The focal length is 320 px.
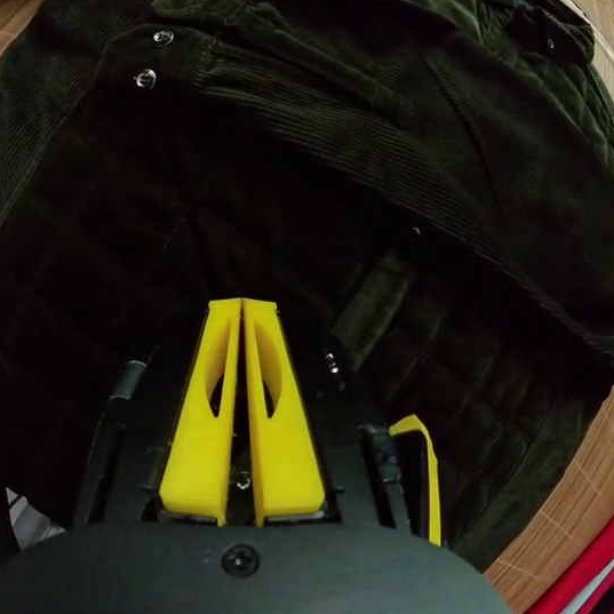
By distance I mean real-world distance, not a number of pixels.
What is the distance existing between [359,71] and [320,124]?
0.056 meters

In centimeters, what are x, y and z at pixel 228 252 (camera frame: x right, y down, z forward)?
(-4.4, -3.1, 17.5)

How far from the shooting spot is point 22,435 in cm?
15.0

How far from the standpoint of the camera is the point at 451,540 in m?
0.235

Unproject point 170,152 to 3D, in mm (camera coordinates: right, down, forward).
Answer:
(-75, -90, 162)

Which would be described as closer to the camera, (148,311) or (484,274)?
(148,311)

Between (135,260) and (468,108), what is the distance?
9.59 inches

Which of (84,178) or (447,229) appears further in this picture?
(447,229)

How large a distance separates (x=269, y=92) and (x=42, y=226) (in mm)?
156

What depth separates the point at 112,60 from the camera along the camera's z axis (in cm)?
13.2

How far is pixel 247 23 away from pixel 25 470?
1.109ft

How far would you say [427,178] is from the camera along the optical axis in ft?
0.594

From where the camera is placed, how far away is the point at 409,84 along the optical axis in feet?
0.600

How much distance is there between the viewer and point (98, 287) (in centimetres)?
15.8

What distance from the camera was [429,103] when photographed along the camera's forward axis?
187 mm

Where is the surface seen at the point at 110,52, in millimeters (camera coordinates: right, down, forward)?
(-107, -155, 130)

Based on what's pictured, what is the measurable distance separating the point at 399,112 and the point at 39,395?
0.958 feet

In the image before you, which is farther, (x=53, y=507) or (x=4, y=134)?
(x=53, y=507)

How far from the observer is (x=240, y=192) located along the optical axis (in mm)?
174

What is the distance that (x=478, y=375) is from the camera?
0.222m

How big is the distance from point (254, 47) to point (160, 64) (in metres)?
0.056
